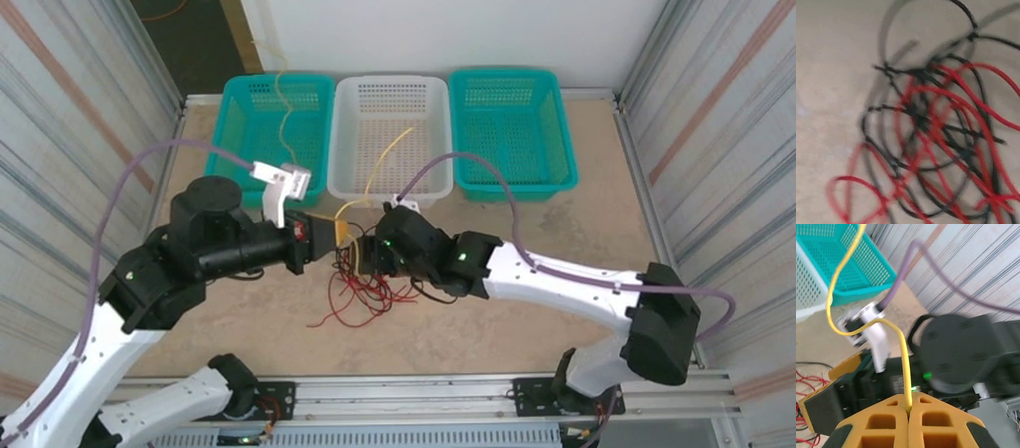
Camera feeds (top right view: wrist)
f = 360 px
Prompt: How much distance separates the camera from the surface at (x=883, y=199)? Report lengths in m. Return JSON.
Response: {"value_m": 0.278}

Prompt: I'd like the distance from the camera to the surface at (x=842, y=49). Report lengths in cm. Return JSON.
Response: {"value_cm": 31.9}

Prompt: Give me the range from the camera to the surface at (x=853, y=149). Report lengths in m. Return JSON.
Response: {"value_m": 0.295}

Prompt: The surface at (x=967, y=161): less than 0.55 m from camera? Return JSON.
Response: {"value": true}

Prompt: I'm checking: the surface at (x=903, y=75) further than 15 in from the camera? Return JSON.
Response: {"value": false}

